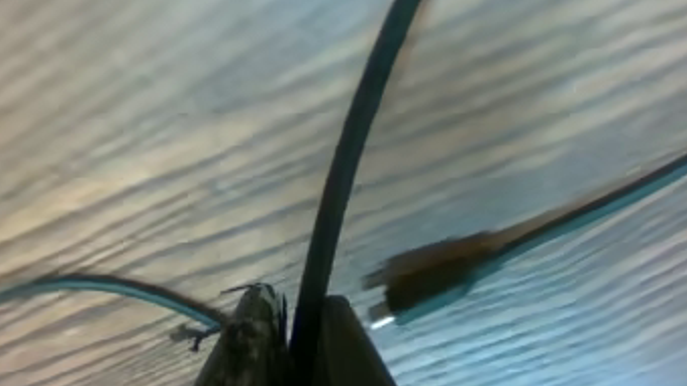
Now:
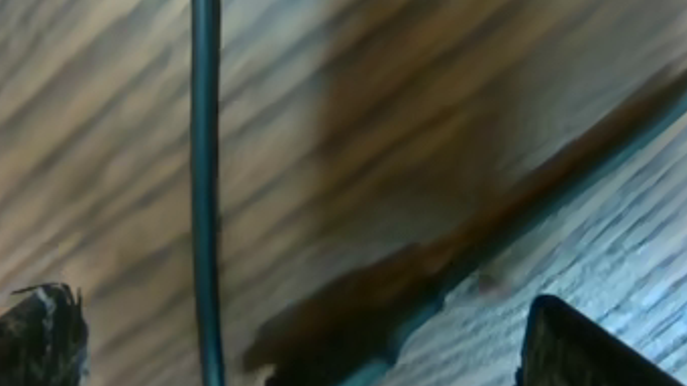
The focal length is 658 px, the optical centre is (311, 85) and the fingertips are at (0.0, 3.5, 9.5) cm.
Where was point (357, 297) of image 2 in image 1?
[448, 252]
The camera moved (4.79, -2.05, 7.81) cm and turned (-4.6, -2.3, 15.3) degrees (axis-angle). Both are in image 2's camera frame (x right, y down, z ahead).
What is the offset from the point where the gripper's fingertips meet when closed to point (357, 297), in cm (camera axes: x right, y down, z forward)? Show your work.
Same point in image 1: (448, 252)
Lens distortion: small
Without the rotation = (448, 252) rotated by (4.6, 2.3, -15.3) degrees = (506, 154)
Parallax in x = 506 − 357 = 149 px
Pixels from centre = 506 − 311 = 195 px
Depth = (focal length × move right − pixels from centre × move ahead) ÷ parallax = (658 × 4.79 − 195 × 7.81) ÷ 149 = (3151.82 − 1522.95) ÷ 149 = 1628.87 ÷ 149 = 10.9 cm
Right of the camera = (x − centre x) × depth ÷ focal length = (357 − 311) × 10.9 ÷ 658 = 0.8 cm
Down from the camera = (y − centre y) × depth ÷ focal length = (297 − 85) × 10.9 ÷ 658 = 3.5 cm
From the fingertips = (right, down, depth) − fingertips = (0.8, 3.5, 10.9) − (0.0, 3.5, 9.5) = (0.8, 0.0, 1.4) cm
Between the fingers? maybe
